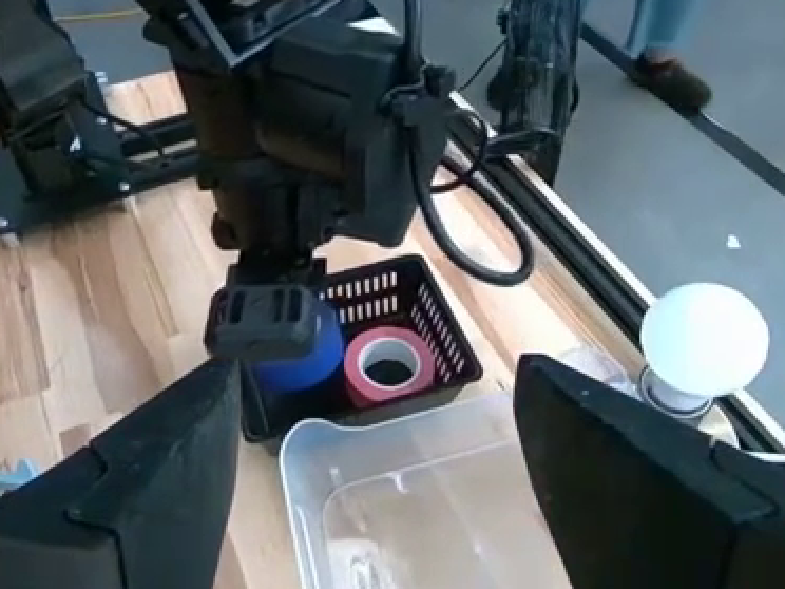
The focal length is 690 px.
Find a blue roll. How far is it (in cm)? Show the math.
Position in the image: (294, 378)
Edges: (270, 391), (339, 326)
Span in the image = √((339 − 270)² + (391 − 326)²) = 95 px
True span ≈ 6.1 cm
Distance from the camera = focal length × true span ÷ span in the image = 690 × 6.1 ÷ 95 = 44.3 cm
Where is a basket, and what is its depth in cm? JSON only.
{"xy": [383, 294], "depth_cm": 51.2}
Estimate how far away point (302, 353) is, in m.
0.35
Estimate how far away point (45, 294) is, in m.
0.56
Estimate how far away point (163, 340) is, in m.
0.53
